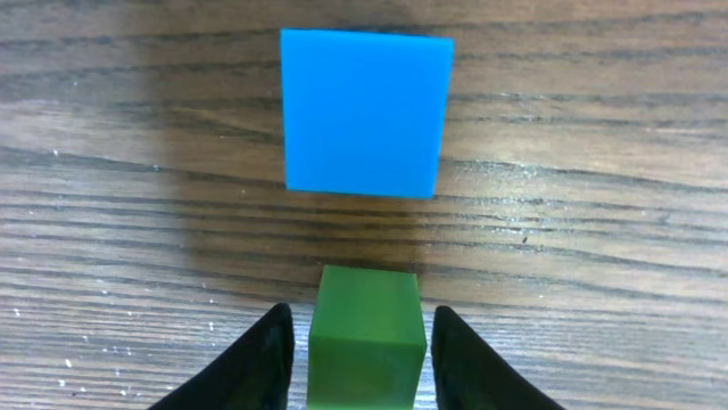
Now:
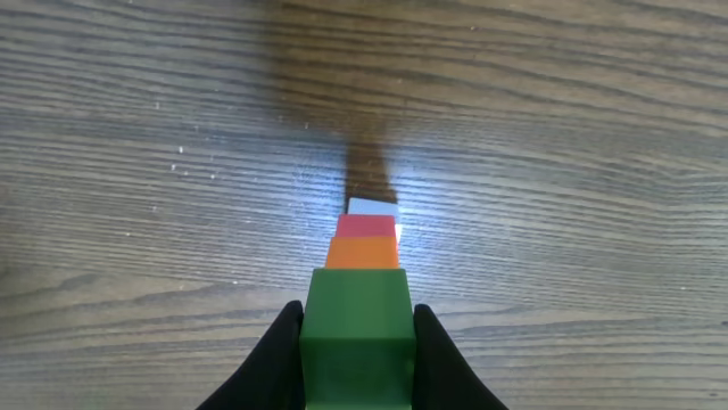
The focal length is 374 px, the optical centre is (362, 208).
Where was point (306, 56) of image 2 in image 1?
[239, 245]
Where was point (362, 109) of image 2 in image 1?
hidden
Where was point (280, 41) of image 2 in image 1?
[193, 225]
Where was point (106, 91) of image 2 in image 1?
out of view
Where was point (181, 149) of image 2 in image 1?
[68, 363]
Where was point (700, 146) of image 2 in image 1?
out of view
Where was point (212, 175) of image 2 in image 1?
[121, 392]
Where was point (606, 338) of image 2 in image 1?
out of view
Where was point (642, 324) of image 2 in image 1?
out of view
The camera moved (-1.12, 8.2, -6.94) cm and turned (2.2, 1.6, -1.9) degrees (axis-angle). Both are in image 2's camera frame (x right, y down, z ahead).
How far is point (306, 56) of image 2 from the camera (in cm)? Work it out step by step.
Same point in image 1: (239, 245)
Lens distortion: small
Without the rotation = (239, 245) rotated by (-2.2, -1.6, 1.9) degrees = (225, 256)
Parallax in y = 256 - 56 = 200 px
Pixels from centre = 256 - 208 = 48 px
Depth = (focal length * move down - pixels from centre * move ahead) / parallax = (374 * 8.2 - 48 * (-6.94)) / 200 = (3066.8 - (-333.12)) / 200 = 3399.92 / 200 = 17.0 cm
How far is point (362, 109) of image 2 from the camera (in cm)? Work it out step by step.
Same point in image 1: hidden, so can't triangulate
Depth: about 17.8 cm
